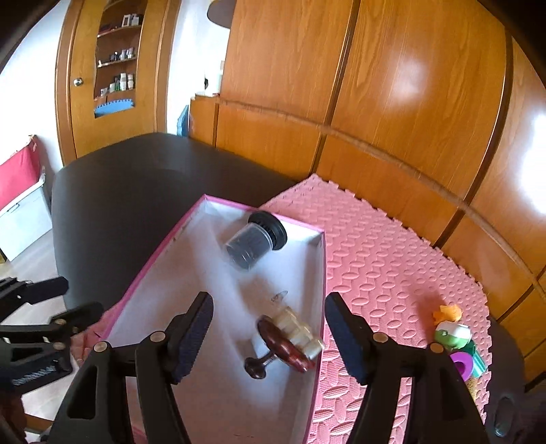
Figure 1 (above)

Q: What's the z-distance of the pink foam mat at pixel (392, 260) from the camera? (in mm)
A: Maybe 327 millimeters.
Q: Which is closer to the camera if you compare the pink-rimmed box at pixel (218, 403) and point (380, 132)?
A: That's the pink-rimmed box at pixel (218, 403).
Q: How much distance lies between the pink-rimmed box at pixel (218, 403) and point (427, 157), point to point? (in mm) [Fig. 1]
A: Roughly 531 millimeters in a straight line.
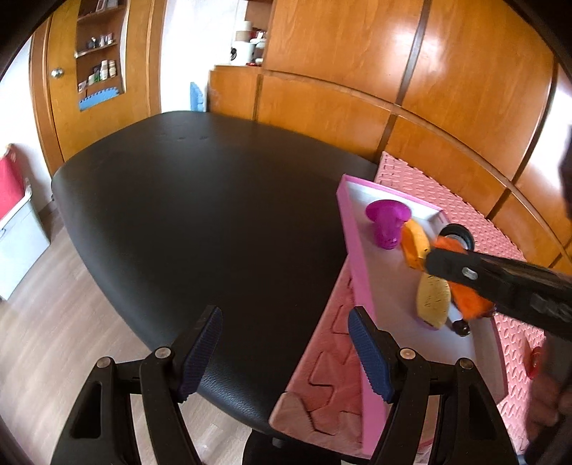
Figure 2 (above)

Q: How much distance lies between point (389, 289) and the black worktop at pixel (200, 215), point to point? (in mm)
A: They're about 240 millimeters apart.
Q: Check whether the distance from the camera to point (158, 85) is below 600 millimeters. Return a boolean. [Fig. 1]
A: False
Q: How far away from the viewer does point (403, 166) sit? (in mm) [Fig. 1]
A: Roughly 375 millimeters.
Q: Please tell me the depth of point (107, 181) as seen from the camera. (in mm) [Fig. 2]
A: It's about 306 millimeters away.
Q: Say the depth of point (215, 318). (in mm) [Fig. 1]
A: Close to 199 millimeters.
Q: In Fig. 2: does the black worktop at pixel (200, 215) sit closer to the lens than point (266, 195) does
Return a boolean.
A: True
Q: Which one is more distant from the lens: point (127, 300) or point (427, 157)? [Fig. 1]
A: Point (427, 157) is further.
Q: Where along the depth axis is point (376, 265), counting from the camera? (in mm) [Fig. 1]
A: 309 millimeters or so.
